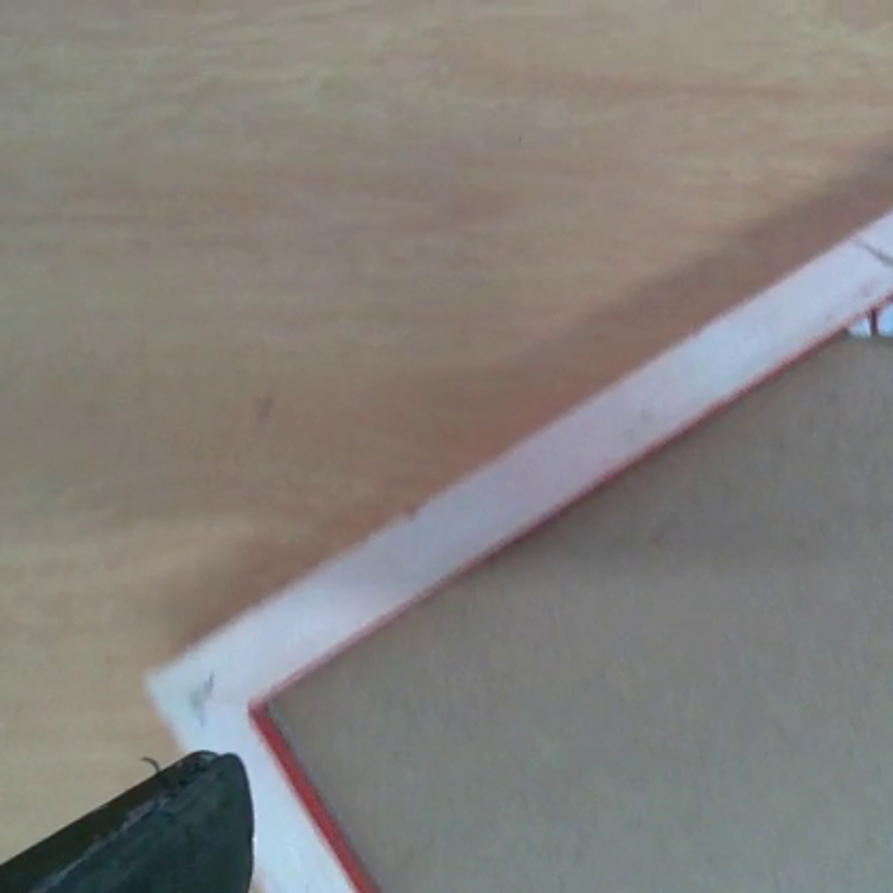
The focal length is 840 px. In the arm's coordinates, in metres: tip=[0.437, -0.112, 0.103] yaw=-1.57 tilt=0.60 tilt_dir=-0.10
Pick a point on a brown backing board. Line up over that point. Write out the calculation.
Brown backing board: at (612, 770)
Going straight down, the gripper lands at: (551, 718)
Error right in the image ≈ 0.014 m
Error up in the image ≈ -0.012 m
Image right, in the arm's axes = (cos(yaw), sin(yaw)) = (cos(-1.57), sin(-1.57)) = (0.001, -1.000)
Image up, in the arm's axes = (-sin(yaw), cos(yaw)) = (1.000, 0.001)
Move = error right · image right + error up · image up = 0.014 · (0.001, -1.000) + (-0.012) · (1.000, 0.001) = (-0.012, -0.014) m
New position = tip + move = (0.437, -0.112) + (-0.012, -0.014) = (0.425, -0.126) m
Length of the move = √((-0.012)² + (-0.014)²) = 0.018 m
Already lined up (within 0.02 m)? 0.018 < 0.02, so yes
